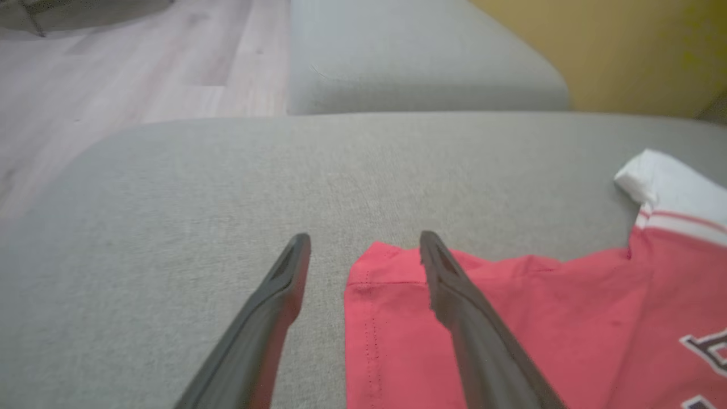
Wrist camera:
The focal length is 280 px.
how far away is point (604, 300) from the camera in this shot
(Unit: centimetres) 16.5
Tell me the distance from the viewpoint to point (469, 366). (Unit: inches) 2.5
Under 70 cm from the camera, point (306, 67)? Yes.
